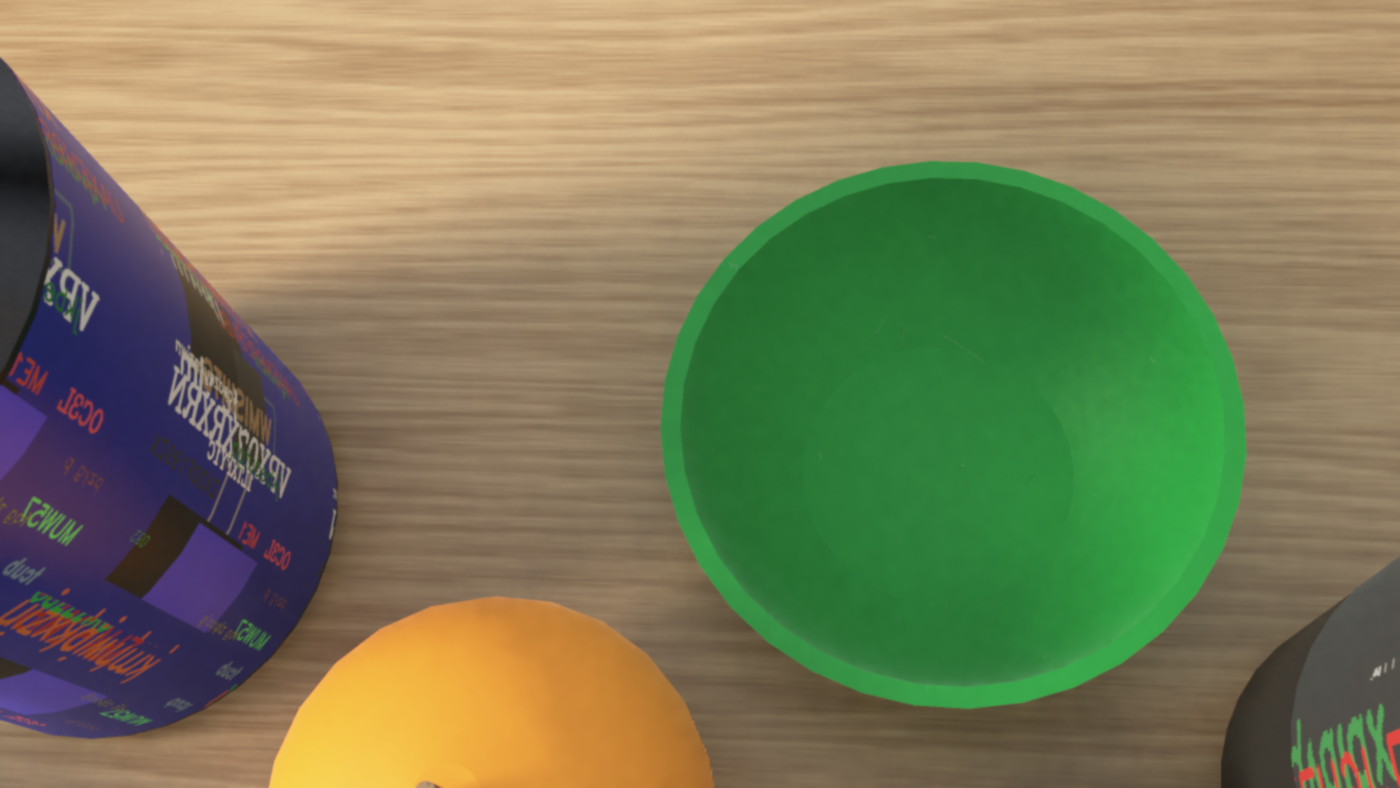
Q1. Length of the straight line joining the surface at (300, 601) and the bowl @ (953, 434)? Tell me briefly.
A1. About 0.110 m, straight-line.

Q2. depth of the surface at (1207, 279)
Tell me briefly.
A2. Roughly 0.266 m from the viewpoint.

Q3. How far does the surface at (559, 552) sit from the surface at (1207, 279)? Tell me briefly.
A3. That's roughly 0.120 m.

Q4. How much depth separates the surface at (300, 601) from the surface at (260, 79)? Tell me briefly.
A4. Something like 0.045 m.

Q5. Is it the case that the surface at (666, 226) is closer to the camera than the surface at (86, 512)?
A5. No

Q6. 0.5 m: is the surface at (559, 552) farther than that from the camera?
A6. No

